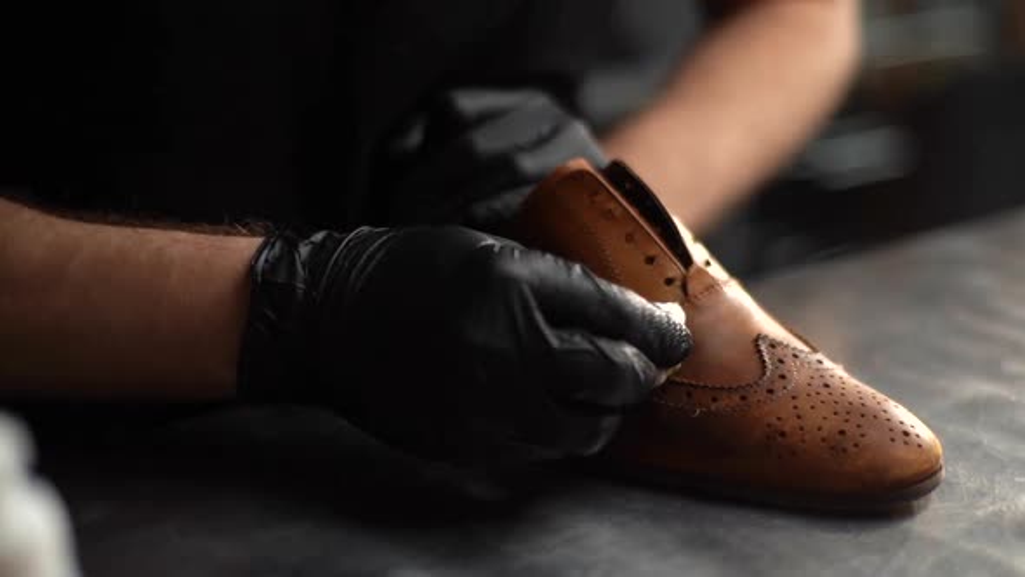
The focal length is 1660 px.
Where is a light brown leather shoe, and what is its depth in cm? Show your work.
Position in the image: (732, 369)
Opposite edges: (541, 185), (899, 504)
Span in pixels = sqrt((899 - 541)^2 + (504 - 185)^2) = 480 px
Real span: about 20.7 cm
Distance from the camera = focal length * real span / span in pixels = 1660 * 20.7 / 480 = 71.6 cm
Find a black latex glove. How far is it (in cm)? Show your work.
Position in the image: (452, 343)
Opposite edges: (251, 311), (674, 364)
Span in pixels = sqrt((674 - 251)^2 + (364 - 311)^2) = 426 px
Real span: about 17.4 cm
Distance from the camera = focal length * real span / span in pixels = 1660 * 17.4 / 426 = 67.8 cm
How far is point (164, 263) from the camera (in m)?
0.730
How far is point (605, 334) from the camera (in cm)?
67.7
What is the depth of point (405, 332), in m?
0.673
